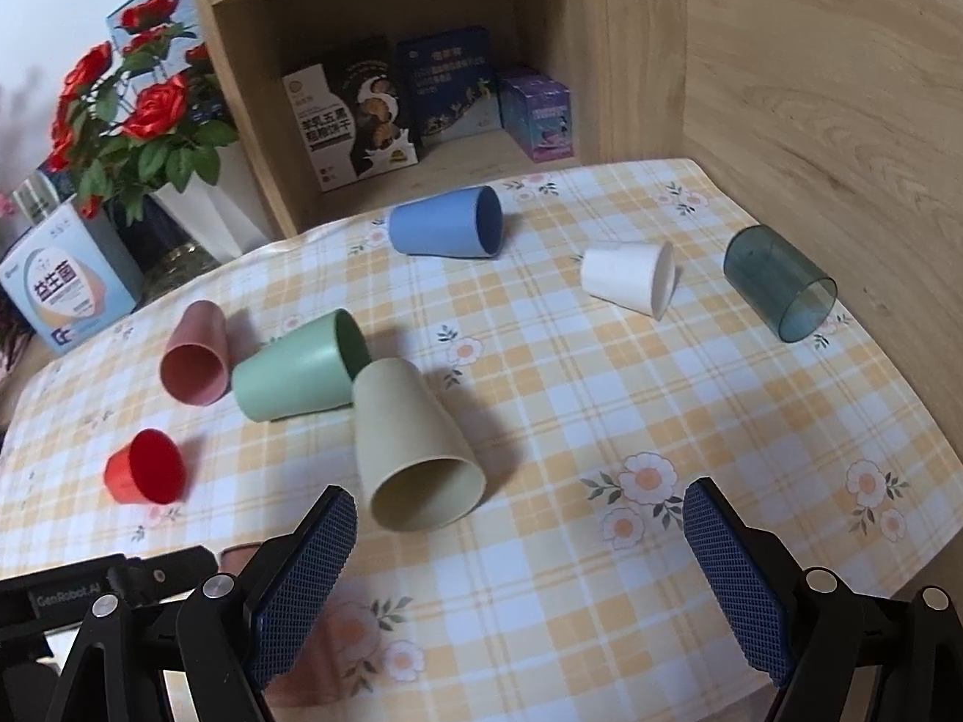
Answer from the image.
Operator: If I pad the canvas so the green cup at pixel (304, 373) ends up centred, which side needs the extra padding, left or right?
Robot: left
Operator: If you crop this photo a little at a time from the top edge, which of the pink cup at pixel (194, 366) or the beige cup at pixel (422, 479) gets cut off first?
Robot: the pink cup
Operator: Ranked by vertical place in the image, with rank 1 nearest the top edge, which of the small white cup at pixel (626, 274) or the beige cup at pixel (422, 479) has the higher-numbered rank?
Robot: the beige cup
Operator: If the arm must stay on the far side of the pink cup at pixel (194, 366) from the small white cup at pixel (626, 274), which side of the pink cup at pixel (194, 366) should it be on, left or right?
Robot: left
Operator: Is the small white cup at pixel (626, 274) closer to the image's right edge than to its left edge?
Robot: yes
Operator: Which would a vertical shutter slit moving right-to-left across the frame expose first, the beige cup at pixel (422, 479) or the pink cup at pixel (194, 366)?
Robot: the beige cup
